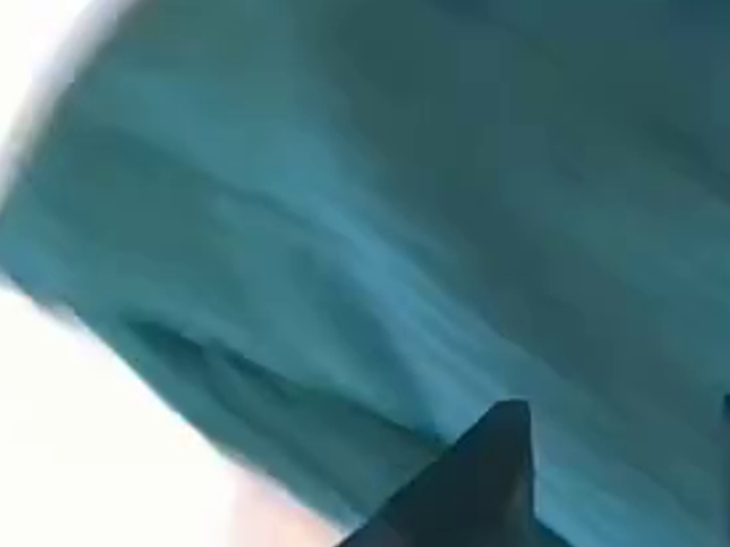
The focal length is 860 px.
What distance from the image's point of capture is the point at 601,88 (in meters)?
0.210

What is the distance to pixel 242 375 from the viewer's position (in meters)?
0.225

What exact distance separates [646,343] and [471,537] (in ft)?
0.476

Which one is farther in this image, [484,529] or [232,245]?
[232,245]

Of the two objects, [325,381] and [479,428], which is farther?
[325,381]

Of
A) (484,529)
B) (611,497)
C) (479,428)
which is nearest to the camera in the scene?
(484,529)

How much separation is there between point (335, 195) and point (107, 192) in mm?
60

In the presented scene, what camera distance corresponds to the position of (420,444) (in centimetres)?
21.3

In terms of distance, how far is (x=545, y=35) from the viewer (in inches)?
8.46

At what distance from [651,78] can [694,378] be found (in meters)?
0.076

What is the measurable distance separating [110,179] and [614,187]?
0.419 feet

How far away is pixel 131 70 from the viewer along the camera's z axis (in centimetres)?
23.9

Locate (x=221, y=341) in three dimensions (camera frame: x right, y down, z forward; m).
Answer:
(-0.034, 0.017, 0.225)

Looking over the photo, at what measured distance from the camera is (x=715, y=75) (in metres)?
0.205

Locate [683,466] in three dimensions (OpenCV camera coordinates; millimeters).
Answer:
(75, 46, 192)

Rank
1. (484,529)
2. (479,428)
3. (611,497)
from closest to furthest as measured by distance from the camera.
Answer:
(484,529) < (479,428) < (611,497)

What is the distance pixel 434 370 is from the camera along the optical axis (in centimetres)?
20.9

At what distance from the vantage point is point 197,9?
23.8 cm

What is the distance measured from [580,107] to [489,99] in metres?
0.023

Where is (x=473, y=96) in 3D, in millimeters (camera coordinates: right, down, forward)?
(28, -44, 216)

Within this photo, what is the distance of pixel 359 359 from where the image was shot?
0.218 m

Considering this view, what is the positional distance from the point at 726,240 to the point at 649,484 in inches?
2.44
